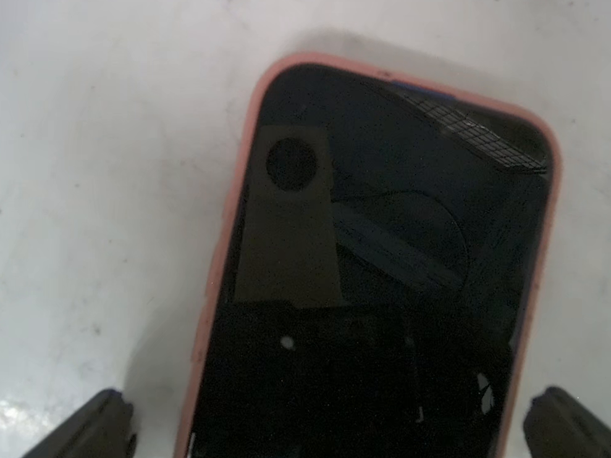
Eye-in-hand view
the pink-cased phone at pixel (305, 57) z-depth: 10.0cm
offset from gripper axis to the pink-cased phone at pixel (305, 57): 0.8cm to the left / 6.7cm up
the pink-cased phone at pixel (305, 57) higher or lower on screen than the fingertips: higher
